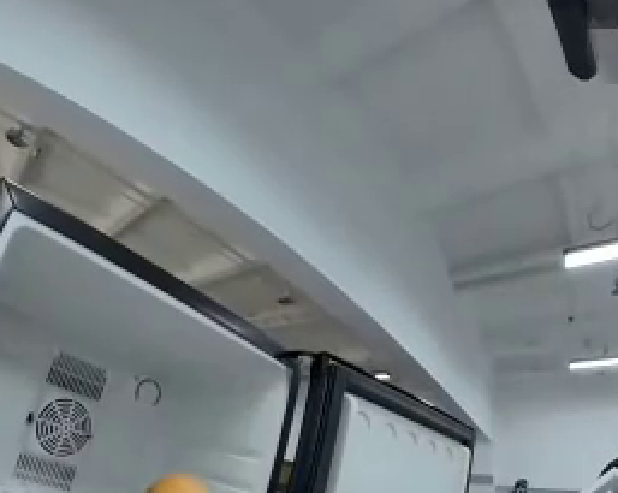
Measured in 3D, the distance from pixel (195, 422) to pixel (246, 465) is 122 mm.
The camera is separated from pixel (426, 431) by 548 mm.
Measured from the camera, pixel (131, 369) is 463 mm away.
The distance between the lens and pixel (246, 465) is 398 mm.
